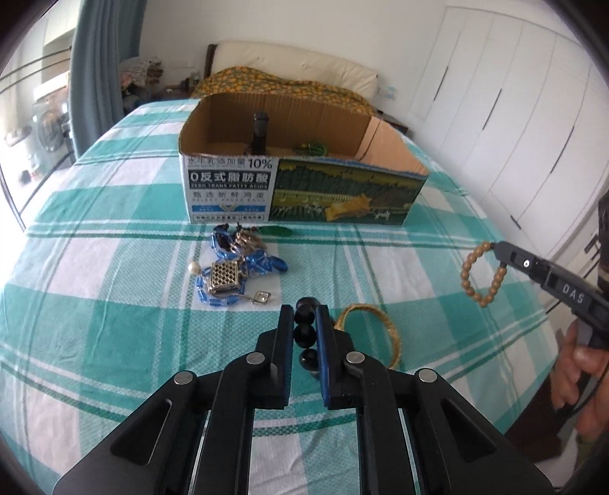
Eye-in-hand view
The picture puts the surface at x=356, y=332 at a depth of 19 cm.
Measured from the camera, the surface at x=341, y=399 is 6 cm away.
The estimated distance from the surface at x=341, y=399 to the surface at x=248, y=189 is 20 cm.
